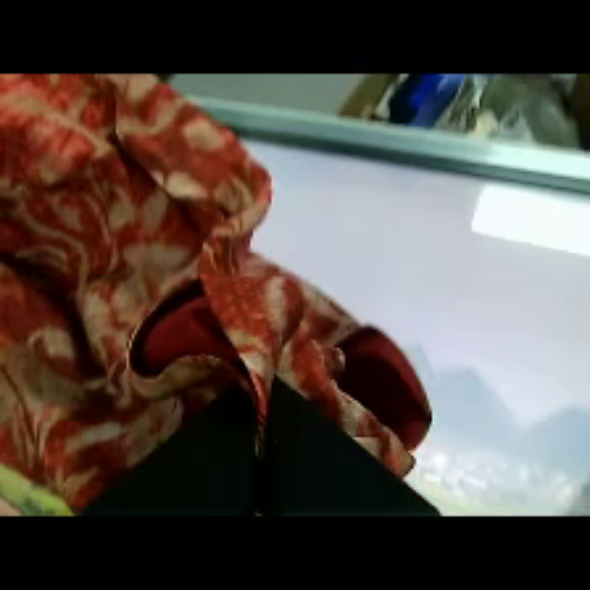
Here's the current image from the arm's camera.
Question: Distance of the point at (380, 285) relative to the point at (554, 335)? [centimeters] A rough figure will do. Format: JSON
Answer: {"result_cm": 21}

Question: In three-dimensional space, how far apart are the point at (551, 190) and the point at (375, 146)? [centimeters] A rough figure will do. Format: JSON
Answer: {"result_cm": 26}

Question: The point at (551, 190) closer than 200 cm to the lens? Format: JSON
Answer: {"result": true}

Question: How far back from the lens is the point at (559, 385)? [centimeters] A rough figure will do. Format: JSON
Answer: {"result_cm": 65}

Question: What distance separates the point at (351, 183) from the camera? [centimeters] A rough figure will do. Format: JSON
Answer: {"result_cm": 89}

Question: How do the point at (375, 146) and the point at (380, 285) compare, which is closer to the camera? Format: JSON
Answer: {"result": "point at (380, 285)"}

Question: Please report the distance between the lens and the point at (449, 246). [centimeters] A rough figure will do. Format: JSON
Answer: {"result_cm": 79}

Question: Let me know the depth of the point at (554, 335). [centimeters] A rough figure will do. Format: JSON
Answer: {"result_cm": 69}

